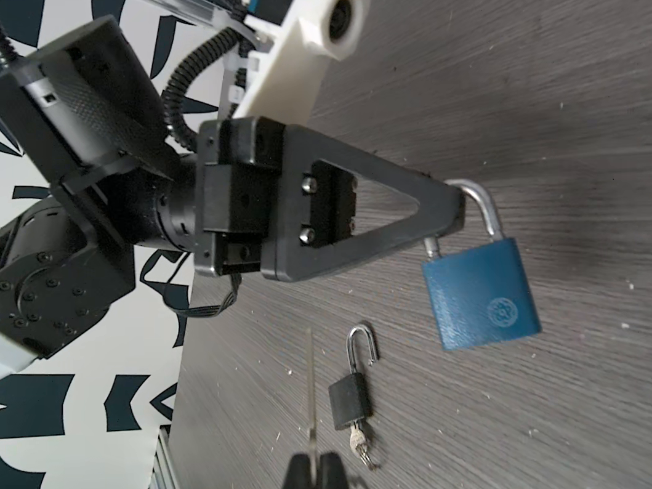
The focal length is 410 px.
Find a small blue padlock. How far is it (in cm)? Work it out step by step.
Position in the image: (478, 287)
Edge pixels: (424, 275), (518, 249)
Apparent span = √((518 − 424)² + (275 − 249)²) = 98 px
Physical span ≈ 3.6 cm
Distance = focal length × physical span ÷ apparent span = 410 × 3.6 ÷ 98 = 15.1 cm
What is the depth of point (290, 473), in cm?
8.3
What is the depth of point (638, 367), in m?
0.153
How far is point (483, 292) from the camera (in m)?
0.154
